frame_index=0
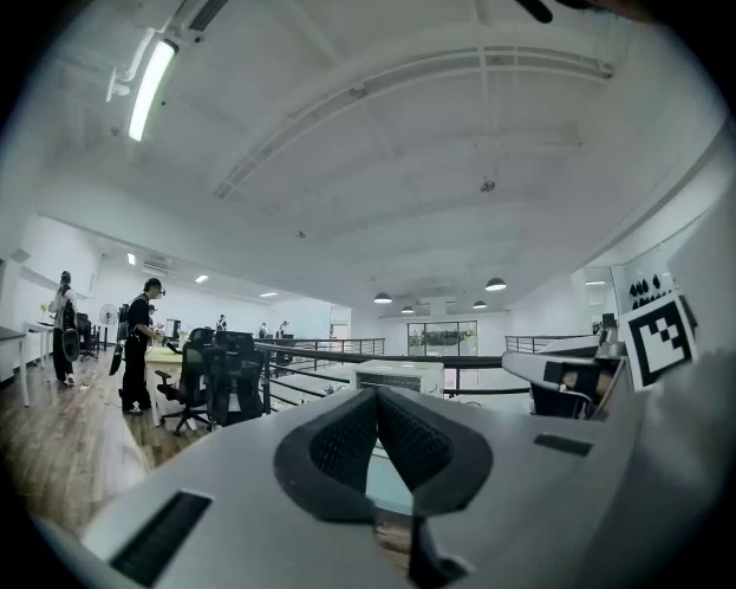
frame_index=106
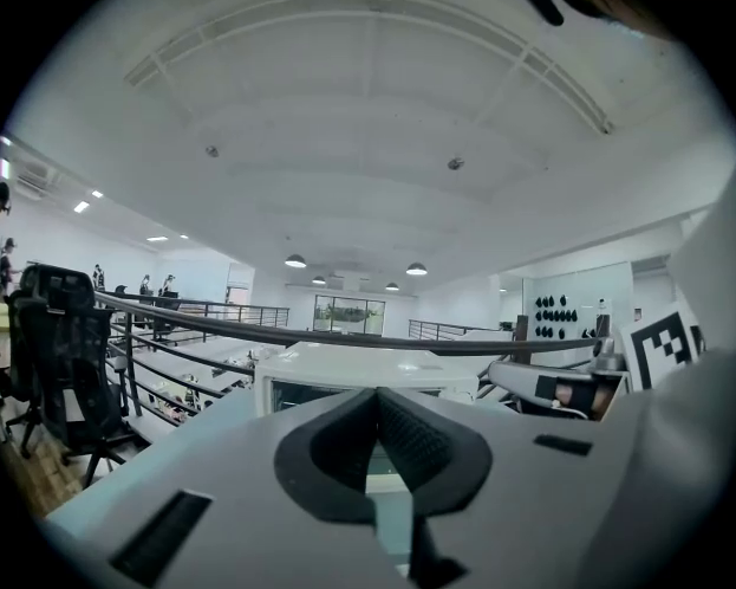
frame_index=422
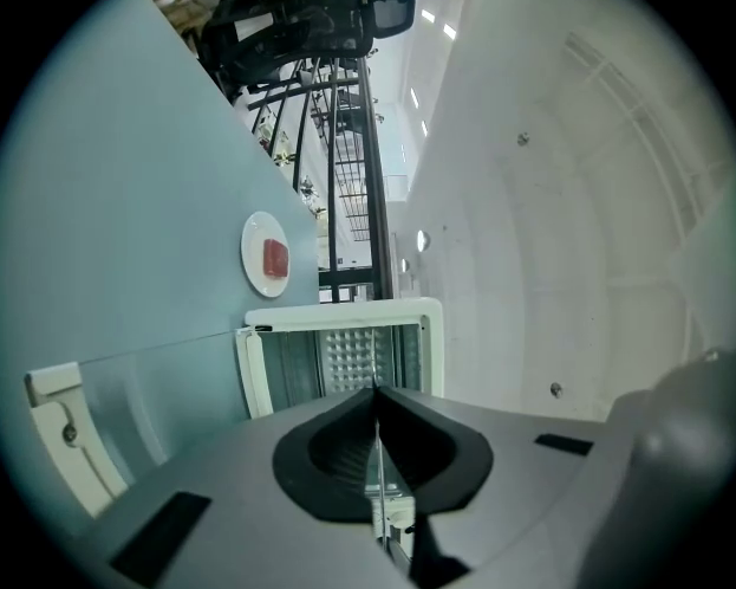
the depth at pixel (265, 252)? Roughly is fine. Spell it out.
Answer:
twenty-eight centimetres
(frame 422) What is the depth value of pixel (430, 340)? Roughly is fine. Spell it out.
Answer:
nineteen centimetres
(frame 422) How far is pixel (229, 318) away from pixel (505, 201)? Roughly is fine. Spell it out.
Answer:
three hundred seventy-six centimetres
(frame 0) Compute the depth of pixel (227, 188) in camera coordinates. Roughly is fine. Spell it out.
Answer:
two hundred nineteen centimetres
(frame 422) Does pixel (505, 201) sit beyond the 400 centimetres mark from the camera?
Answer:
nope
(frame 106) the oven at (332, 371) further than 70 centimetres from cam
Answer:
nope
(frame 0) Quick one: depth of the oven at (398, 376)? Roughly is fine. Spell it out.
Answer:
seventy-three centimetres
